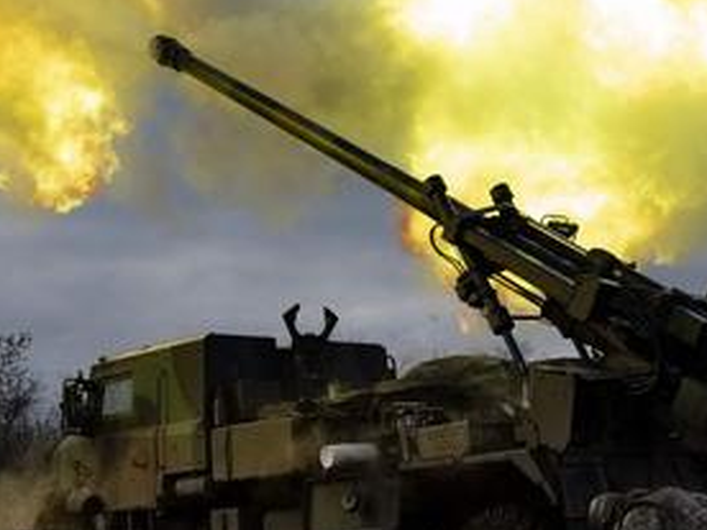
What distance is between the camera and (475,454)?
11.4 m

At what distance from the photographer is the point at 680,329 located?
36.0ft

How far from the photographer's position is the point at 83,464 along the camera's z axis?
1683cm

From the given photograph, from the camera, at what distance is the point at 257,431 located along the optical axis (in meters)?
13.9

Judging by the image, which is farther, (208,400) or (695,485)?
(208,400)

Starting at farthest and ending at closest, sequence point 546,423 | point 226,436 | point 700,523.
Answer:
point 226,436 > point 546,423 > point 700,523

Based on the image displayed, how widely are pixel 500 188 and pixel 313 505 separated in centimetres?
298

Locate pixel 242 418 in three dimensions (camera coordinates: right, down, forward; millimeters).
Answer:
(-998, 1385, 14592)

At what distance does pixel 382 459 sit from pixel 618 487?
2074 mm

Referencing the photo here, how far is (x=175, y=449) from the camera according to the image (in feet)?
49.8

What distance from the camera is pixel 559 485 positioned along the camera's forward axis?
1072 centimetres

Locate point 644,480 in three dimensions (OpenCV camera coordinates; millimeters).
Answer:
(2053, 1522, 11228)

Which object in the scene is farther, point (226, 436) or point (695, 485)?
point (226, 436)

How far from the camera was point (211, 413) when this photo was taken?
48.6 feet

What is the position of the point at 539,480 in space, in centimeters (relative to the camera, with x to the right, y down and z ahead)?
(125, 146, 1080)

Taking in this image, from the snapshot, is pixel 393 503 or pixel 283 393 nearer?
pixel 393 503

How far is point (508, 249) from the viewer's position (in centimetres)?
1240

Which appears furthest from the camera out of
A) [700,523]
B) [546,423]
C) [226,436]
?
[226,436]

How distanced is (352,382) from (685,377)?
5.00m

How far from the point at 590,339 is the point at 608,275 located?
1.60 feet

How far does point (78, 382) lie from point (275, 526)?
3844mm

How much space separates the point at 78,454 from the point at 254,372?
9.32 ft

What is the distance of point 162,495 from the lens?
15351 millimetres
